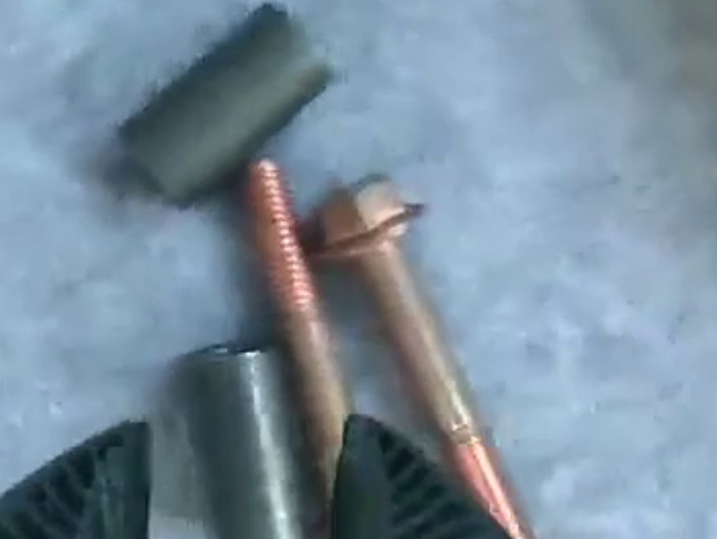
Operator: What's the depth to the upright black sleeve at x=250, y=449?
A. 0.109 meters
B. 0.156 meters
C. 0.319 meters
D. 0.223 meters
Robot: B
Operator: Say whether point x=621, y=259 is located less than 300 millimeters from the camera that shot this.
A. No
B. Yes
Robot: B
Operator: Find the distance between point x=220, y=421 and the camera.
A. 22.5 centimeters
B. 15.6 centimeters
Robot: B
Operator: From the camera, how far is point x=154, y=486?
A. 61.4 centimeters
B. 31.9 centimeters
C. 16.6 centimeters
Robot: C
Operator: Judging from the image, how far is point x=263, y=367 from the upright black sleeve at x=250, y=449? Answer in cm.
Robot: 1.4 centimeters
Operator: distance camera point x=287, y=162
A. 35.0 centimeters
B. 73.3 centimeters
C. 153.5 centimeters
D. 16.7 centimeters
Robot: D
